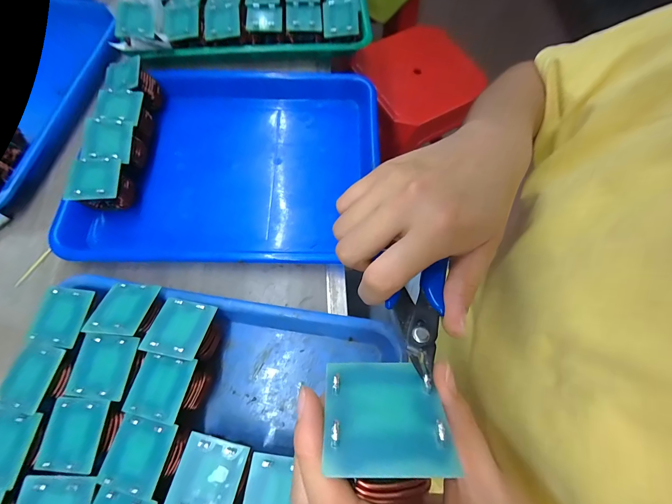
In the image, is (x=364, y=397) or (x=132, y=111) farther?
(x=132, y=111)

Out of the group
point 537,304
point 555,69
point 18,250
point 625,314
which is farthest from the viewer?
point 18,250

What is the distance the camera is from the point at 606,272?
17.5 centimetres

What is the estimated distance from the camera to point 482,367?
8.73 inches

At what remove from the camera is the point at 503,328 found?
8.59 inches

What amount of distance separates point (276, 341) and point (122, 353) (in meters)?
0.124

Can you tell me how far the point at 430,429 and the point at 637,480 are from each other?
0.121m

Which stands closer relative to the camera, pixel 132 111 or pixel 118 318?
pixel 118 318

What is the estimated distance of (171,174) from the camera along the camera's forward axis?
35.0cm

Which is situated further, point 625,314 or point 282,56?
point 282,56

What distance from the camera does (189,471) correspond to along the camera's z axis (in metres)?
0.207

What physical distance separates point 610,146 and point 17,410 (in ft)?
1.520

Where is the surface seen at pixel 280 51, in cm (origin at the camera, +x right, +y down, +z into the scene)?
(-7.5, -27.0, 39.6)

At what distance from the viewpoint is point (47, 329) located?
0.240 metres

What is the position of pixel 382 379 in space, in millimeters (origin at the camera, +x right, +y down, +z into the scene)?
(20, 55, 127)

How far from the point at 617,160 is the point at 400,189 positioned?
0.160 meters

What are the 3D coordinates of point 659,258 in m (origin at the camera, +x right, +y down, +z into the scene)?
(0.170, 0.003, 0.155)

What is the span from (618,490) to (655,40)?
26.8 centimetres

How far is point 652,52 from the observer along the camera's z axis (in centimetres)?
19.1

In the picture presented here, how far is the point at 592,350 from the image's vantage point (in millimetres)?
170

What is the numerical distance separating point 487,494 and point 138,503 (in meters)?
0.224

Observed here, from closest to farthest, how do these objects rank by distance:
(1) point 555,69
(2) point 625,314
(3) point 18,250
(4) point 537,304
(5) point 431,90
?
(2) point 625,314
(4) point 537,304
(1) point 555,69
(3) point 18,250
(5) point 431,90

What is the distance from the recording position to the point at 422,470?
0.097m
